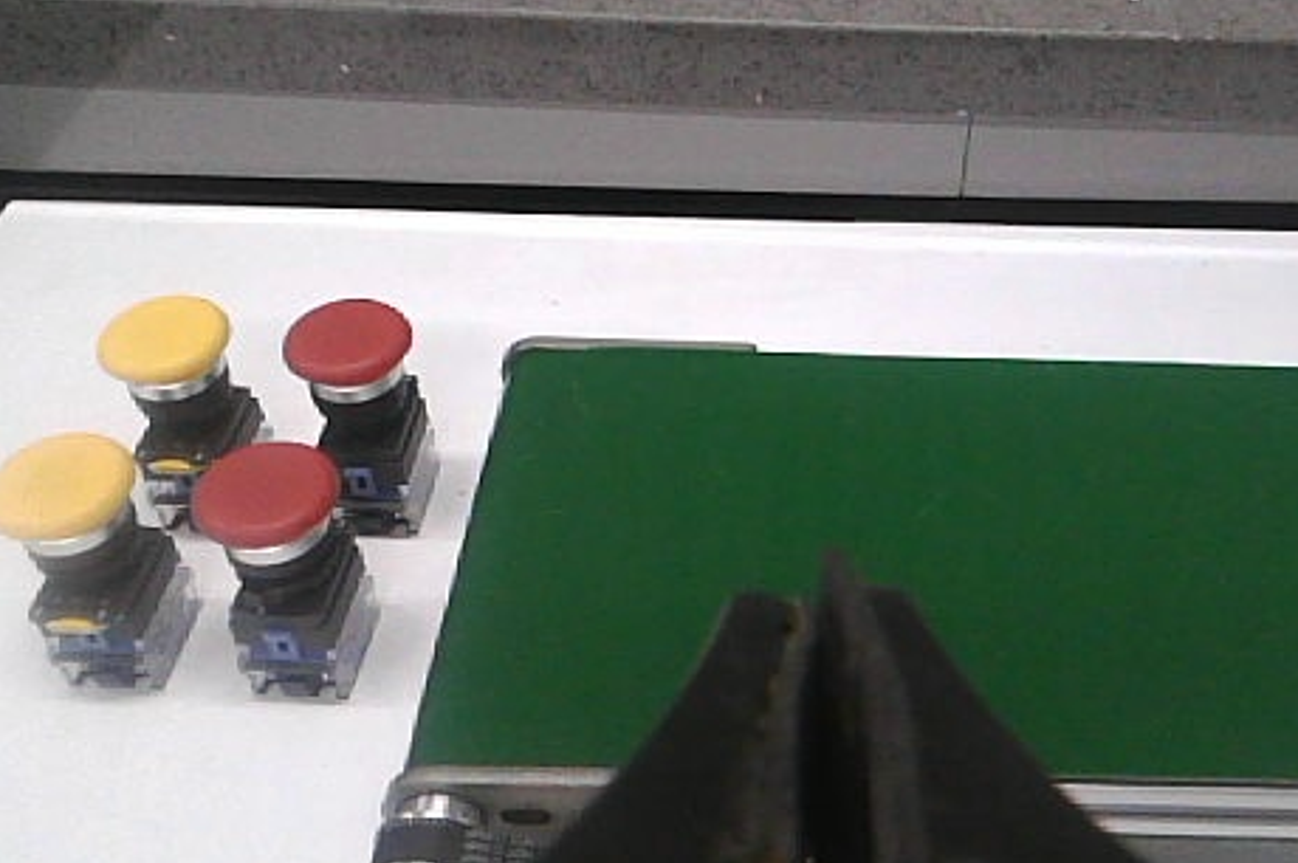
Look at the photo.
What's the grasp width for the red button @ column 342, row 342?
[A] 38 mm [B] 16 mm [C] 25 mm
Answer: A
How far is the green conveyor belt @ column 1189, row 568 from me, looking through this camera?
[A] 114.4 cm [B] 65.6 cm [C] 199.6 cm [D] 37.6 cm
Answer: D
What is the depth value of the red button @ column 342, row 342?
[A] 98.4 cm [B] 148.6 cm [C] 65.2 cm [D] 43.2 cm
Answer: D
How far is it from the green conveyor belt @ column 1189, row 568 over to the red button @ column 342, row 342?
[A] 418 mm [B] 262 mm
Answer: B
